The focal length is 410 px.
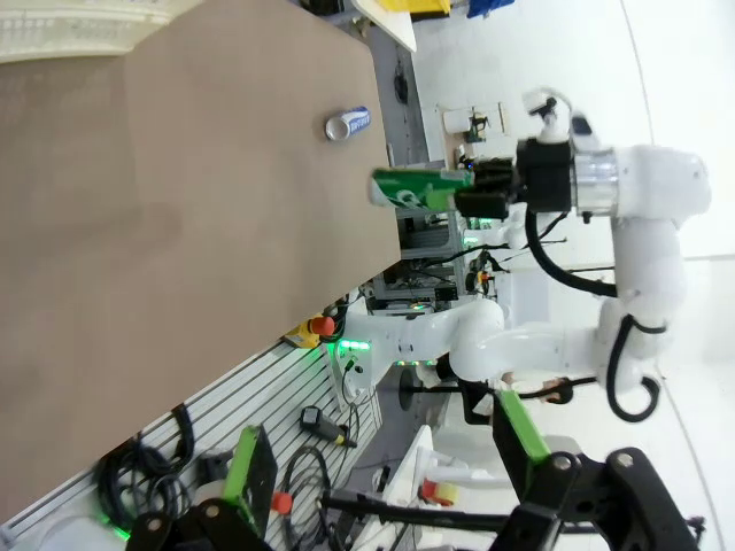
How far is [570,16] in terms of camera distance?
125.95 inches

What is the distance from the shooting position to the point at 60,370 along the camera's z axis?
29.8 centimetres

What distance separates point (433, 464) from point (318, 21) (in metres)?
1.31

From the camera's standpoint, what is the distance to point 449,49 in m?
3.91

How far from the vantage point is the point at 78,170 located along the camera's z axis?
0.31 m

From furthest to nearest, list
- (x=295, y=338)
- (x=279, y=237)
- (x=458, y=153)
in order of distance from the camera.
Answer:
(x=458, y=153) > (x=295, y=338) > (x=279, y=237)

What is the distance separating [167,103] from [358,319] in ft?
2.33

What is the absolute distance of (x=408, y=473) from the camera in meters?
1.19

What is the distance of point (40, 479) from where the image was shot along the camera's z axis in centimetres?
26.0

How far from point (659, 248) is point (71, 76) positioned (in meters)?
0.64

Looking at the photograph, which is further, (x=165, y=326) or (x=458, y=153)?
(x=458, y=153)

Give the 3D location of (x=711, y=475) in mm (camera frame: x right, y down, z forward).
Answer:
(2512, 1332, 2158)

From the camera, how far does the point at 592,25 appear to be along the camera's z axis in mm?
3139

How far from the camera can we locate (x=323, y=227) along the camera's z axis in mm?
736

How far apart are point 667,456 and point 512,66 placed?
3.96 metres

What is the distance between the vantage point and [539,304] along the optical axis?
2577mm

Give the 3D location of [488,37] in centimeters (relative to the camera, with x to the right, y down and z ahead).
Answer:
(118.7, -275.2, 367.1)

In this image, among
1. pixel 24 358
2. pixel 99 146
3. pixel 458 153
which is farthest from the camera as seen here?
pixel 458 153

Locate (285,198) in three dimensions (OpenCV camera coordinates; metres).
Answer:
(-0.143, -0.157, 0.629)

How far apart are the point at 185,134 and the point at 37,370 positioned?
0.31 m

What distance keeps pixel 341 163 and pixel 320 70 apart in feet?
0.63

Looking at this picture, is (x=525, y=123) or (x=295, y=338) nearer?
(x=295, y=338)
